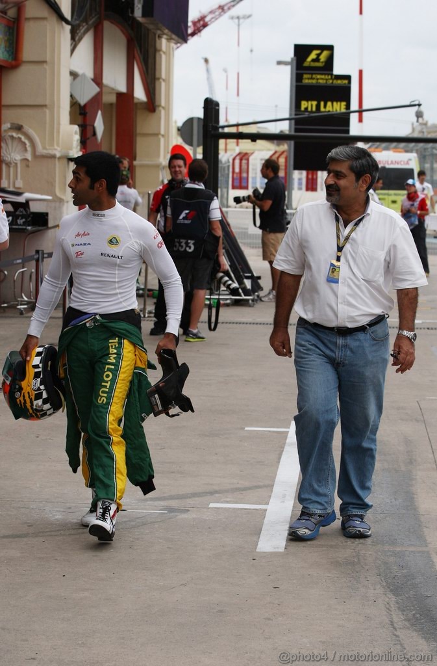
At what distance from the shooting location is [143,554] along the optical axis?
187 inches

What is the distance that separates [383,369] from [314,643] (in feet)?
5.22

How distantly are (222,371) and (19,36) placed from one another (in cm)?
710

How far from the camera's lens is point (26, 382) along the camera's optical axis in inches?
197

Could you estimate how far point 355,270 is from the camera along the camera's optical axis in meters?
4.85

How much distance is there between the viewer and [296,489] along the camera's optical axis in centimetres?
581

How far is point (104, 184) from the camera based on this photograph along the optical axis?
4953 mm

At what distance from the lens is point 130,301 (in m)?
5.05

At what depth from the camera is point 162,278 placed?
5.15 meters

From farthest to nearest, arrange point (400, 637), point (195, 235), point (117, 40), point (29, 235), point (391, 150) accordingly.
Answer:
point (391, 150), point (117, 40), point (29, 235), point (195, 235), point (400, 637)

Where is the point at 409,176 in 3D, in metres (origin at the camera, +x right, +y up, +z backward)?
(6.11, 5.00, -33.94)

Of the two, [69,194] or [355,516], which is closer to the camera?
[355,516]

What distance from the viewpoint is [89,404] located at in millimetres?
4980

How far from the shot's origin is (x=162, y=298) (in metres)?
11.2

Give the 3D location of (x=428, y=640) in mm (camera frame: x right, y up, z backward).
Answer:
(757, -1104, -3816)

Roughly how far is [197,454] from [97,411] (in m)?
1.87

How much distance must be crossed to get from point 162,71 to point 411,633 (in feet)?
68.8

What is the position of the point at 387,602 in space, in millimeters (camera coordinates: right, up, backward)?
(667, -1059, -4172)

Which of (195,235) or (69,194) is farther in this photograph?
(69,194)

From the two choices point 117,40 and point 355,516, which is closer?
point 355,516

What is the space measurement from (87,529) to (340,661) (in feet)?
5.87

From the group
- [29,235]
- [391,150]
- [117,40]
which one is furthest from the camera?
[391,150]

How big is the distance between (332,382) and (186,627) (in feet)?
4.95
